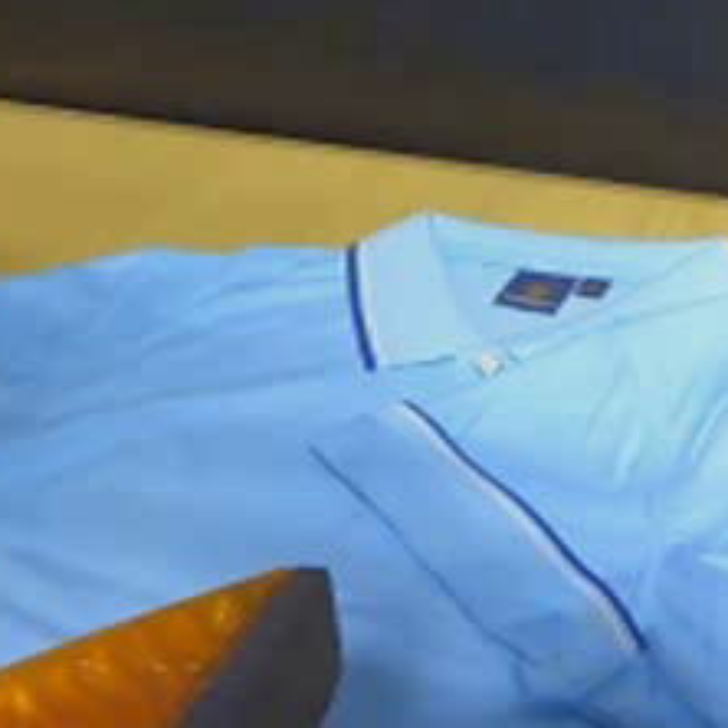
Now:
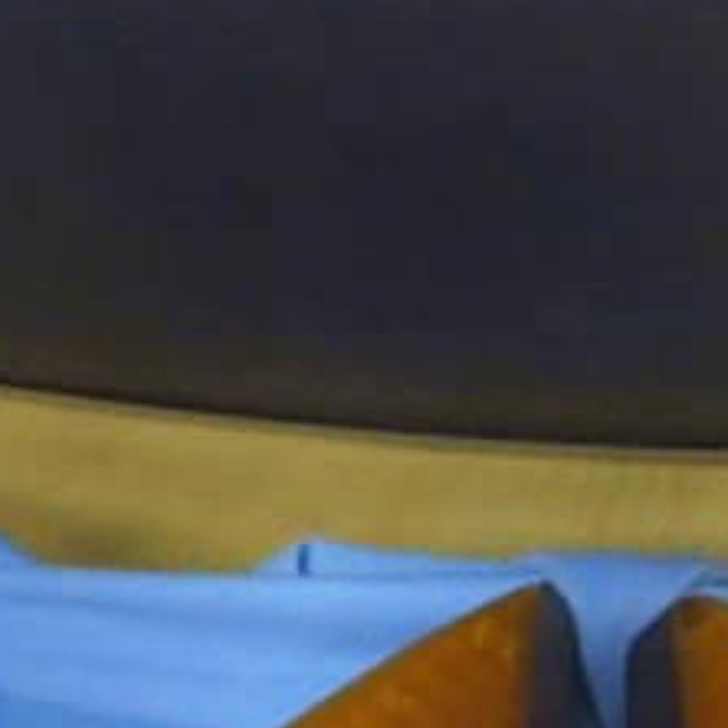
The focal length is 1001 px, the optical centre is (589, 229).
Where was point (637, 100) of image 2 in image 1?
out of view
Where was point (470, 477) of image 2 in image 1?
[542, 209]
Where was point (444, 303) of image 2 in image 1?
[597, 48]
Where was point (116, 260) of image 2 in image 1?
out of view
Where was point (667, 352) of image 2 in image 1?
out of view
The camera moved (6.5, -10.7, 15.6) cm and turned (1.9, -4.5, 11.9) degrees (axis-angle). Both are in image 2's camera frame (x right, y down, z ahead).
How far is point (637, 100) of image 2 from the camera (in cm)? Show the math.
Same point in image 1: out of view, so can't triangulate
Depth by eye ≈ 21.9 cm
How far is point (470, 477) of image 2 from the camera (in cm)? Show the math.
Same point in image 1: (542, 209)
Lens distortion: too large to triangulate
Depth by eye ≈ 39.1 cm
